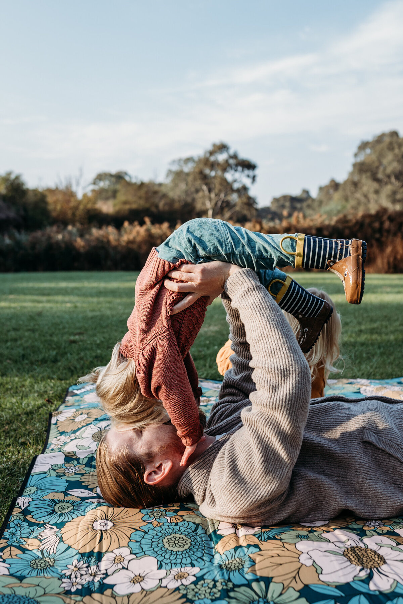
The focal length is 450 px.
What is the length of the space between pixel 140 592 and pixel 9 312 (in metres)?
7.47

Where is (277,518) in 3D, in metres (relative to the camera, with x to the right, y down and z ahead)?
(0.32, 0.89, 1.85)

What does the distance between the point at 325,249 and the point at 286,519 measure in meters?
1.24

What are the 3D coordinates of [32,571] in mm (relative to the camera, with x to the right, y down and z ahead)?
(-639, 1019, 1685)

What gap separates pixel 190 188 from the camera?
42.4 m

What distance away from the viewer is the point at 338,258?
218 cm

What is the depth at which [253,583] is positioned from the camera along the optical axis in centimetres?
156

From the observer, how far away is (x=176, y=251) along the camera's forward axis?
2.17 m

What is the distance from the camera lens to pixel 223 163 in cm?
3803

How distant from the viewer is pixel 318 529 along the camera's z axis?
1851mm

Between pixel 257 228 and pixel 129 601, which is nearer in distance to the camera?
pixel 129 601

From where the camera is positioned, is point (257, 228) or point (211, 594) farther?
point (257, 228)

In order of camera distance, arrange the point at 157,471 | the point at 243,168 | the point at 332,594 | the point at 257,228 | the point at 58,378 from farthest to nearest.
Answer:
1. the point at 243,168
2. the point at 257,228
3. the point at 58,378
4. the point at 157,471
5. the point at 332,594

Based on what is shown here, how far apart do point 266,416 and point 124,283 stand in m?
11.6

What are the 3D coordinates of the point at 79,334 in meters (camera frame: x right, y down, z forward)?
(-1.77, 0.48, 6.48)

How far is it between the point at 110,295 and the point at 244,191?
1169 inches

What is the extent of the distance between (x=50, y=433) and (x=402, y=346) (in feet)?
14.8

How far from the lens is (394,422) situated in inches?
80.7

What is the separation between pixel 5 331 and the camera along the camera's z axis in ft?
21.5

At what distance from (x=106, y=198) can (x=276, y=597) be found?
42.7 metres

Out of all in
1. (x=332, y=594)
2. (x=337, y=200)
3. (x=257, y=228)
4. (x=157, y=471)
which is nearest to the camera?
(x=332, y=594)

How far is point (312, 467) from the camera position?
191cm

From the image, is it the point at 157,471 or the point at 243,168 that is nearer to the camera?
the point at 157,471
